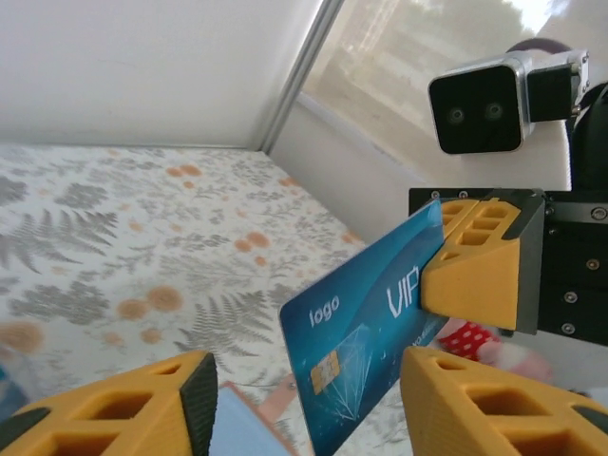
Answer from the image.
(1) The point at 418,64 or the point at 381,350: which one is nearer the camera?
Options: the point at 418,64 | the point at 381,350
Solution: the point at 381,350
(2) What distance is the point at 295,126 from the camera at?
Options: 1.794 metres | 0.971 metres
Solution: 0.971 metres
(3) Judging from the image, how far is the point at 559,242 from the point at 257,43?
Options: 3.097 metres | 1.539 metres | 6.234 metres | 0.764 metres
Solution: 0.764 metres
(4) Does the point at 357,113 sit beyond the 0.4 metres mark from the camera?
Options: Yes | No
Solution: Yes
